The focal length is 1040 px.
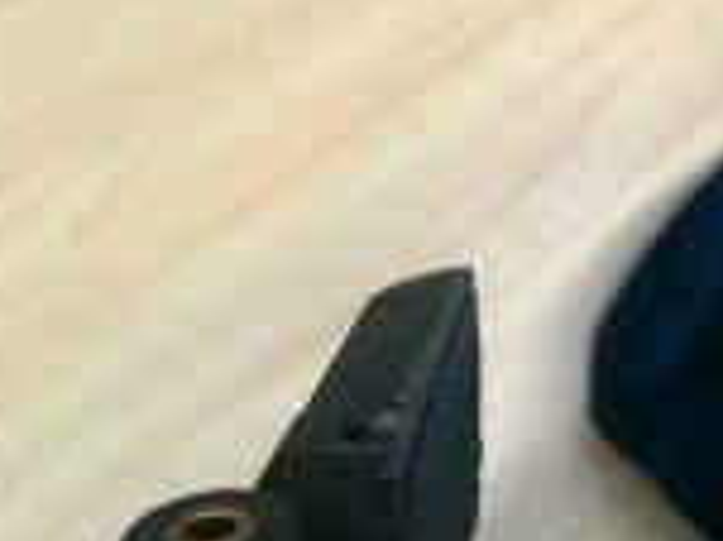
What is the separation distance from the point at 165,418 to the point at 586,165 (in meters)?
0.098

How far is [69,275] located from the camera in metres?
0.221

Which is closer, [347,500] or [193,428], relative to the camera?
[347,500]

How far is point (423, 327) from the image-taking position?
9.4 centimetres

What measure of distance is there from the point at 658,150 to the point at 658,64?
0.99 inches

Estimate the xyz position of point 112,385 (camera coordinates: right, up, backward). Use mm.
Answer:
(-44, -21, -207)

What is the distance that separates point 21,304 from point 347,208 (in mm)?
64

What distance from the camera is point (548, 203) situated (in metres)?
0.217

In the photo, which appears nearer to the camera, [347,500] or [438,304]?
[347,500]

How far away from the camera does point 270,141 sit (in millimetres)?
233

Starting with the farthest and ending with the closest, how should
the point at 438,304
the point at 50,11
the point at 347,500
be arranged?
1. the point at 50,11
2. the point at 438,304
3. the point at 347,500

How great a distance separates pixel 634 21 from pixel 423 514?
187 millimetres

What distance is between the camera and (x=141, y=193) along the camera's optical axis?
22.9 centimetres

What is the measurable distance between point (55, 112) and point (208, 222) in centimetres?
4.5

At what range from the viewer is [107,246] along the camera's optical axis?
8.79 inches

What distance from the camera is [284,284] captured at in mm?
213

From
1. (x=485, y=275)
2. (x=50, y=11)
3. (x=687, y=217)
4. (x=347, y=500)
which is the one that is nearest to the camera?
(x=347, y=500)

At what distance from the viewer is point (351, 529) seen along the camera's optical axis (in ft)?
0.250

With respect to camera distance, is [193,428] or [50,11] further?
[50,11]

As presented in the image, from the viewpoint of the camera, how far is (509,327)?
0.203m

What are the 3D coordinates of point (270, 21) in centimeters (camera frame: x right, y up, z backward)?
(-1.9, 5.7, -25.1)

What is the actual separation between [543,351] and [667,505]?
0.124 ft

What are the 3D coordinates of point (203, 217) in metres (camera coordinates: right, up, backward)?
(-0.030, 0.011, -0.224)
